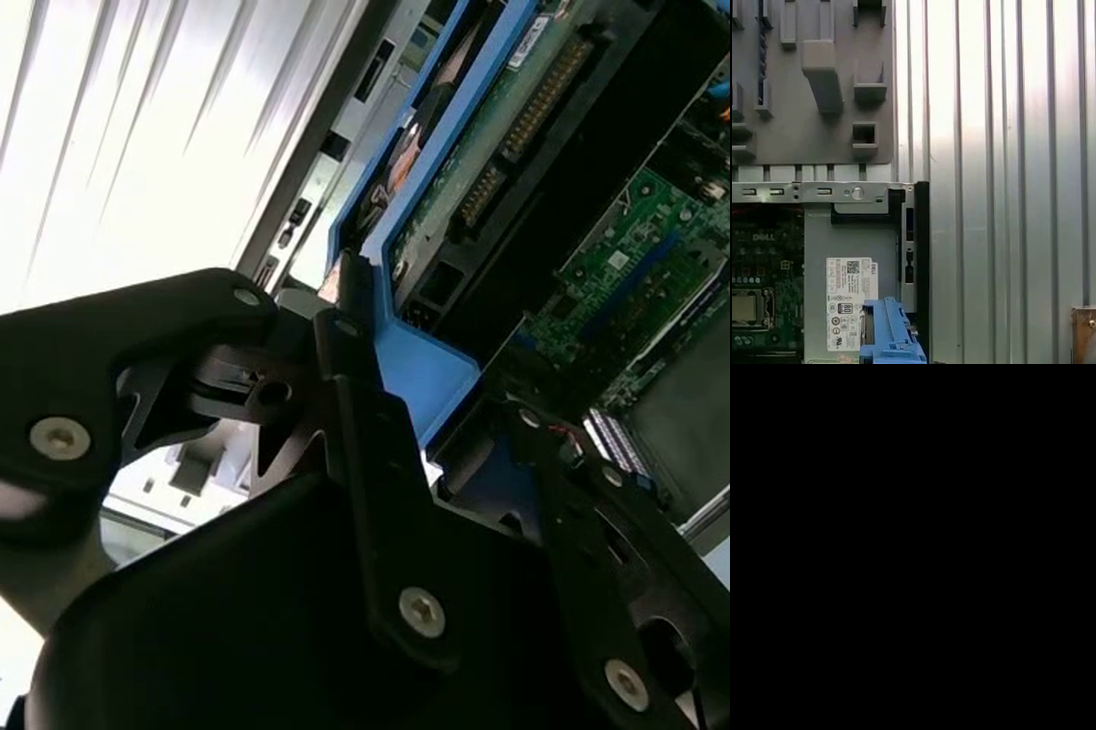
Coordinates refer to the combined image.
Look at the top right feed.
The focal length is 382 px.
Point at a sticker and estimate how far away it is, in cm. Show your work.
Location: (849, 301)
Edges: (851, 257), (851, 351)
Span in pixels = 351 - 257 = 94 px
Physical span ≈ 7.8 cm
Depth = focal length * physical span / span in pixels = 382 * 7.8 / 94 = 31.7 cm
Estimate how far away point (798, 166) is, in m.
0.471
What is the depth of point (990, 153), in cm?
47.3
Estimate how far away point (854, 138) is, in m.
0.458
